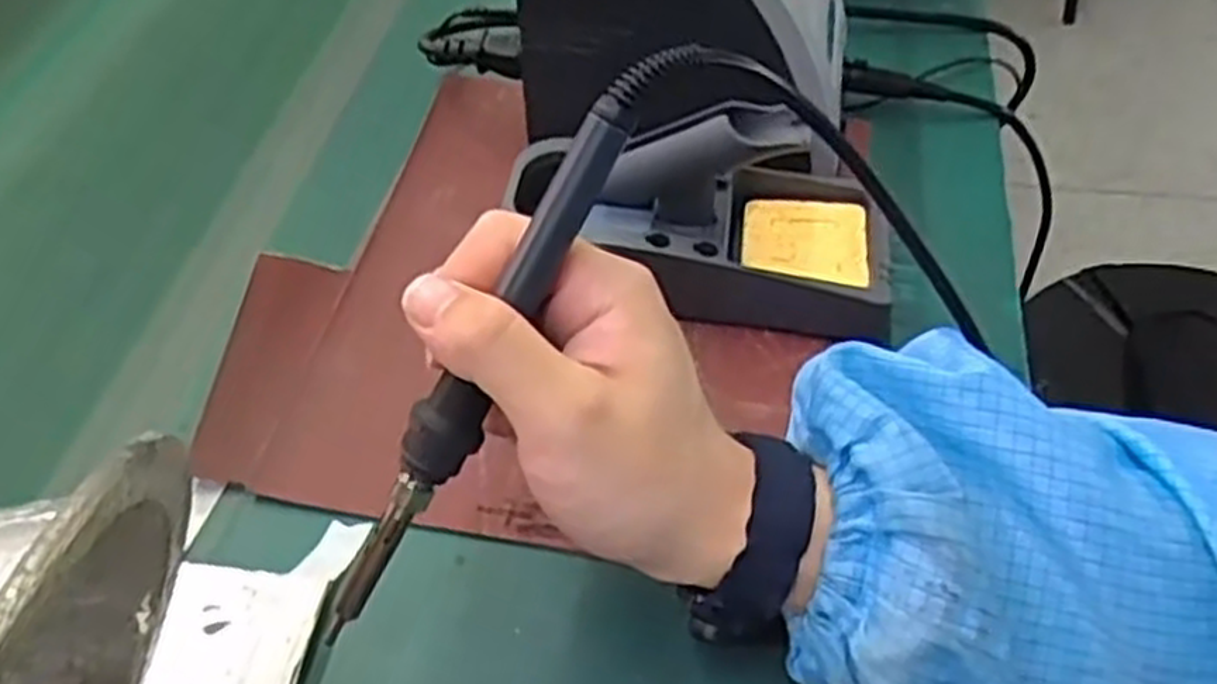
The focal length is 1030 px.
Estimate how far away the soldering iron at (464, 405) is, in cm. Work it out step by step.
Edge pixels: (669, 49), (323, 637)
Physical size across the view ≈ 19.5 cm
Size in the image = √((669 - 323)² + (637 - 49)²) = 682 px
Depth = focal length · physical size / size in the image = 1030 · 19.5 / 682 = 29.5 cm
